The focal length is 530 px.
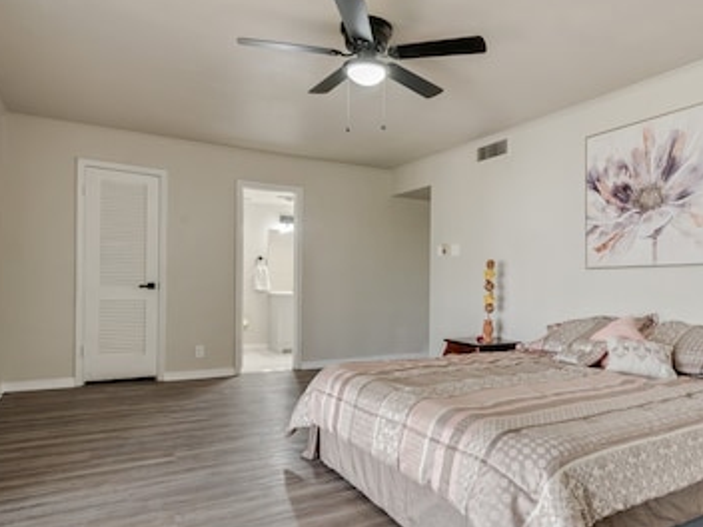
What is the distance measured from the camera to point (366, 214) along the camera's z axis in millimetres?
6933

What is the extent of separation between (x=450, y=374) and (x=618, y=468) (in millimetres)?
1303

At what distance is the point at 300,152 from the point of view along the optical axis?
630cm

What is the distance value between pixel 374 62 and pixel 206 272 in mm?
3860

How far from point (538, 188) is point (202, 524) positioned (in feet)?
11.9

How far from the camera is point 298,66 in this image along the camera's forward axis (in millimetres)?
3748

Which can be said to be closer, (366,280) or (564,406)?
(564,406)

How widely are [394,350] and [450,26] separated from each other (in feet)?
15.7

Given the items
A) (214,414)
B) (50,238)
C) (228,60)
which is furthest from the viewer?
(50,238)

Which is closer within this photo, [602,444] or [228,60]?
[602,444]

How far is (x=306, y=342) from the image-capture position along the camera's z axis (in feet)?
21.6

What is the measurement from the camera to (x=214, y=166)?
6.19 m

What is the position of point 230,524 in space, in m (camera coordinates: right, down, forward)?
(-0.53, 1.19, 2.52)

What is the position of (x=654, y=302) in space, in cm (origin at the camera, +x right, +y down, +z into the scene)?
(216, 28, 354)

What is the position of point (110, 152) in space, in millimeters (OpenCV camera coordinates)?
(-2373, -1114, 5772)

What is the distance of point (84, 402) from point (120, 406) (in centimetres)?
38

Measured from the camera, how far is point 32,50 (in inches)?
151

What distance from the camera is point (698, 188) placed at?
325cm

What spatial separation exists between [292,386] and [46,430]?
7.01 ft

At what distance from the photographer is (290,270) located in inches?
349

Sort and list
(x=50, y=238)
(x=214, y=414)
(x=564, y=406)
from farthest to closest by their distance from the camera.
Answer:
(x=50, y=238) → (x=214, y=414) → (x=564, y=406)

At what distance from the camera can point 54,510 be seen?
2731 millimetres

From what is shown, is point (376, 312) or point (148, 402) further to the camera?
point (376, 312)
